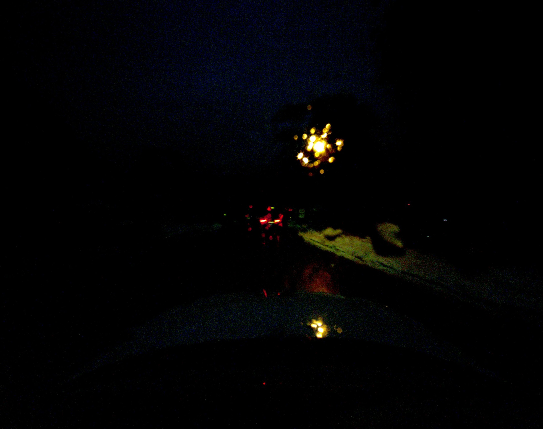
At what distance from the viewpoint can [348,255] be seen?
726cm

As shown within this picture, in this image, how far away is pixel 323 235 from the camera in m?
12.9

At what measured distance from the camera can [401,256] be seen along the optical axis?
21.5 ft

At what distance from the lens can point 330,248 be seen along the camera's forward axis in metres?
8.76

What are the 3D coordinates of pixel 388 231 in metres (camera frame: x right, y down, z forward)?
(5.18, 0.83, 9.32)

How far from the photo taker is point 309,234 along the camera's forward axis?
14555mm

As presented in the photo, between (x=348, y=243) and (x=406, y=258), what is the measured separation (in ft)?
9.95

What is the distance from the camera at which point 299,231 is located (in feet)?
56.0

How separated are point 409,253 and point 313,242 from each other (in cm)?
492

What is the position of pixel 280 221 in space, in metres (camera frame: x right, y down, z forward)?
(0.43, 0.75, 18.23)

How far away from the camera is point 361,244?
885cm

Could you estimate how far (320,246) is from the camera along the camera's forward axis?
9.41 metres

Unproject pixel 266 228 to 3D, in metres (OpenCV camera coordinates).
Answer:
(-0.74, 1.36, 18.13)

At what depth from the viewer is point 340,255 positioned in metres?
7.61
